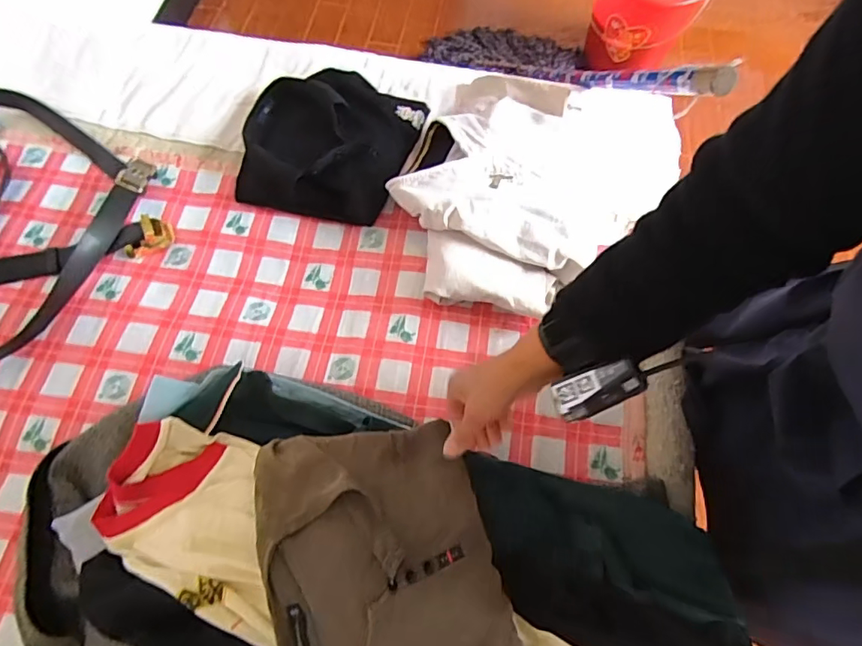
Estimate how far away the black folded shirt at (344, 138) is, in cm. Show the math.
Edge pixels: (245, 120), (411, 154)
True span ≈ 25.5 cm
Apparent span = √((411 - 245)² + (154 - 120)²) = 169 px
Focal length ≈ 520 px
Depth = focal length × true span / apparent span = 520 × 25.5 / 169 = 78.5 cm
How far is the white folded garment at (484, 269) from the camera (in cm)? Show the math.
Edge pixels: (425, 264), (561, 286)
True span ≈ 18.2 cm
Apparent span = √((561 - 425)² + (286 - 264)²) = 138 px
Depth = focal length × true span / apparent span = 520 × 18.2 / 138 = 68.6 cm
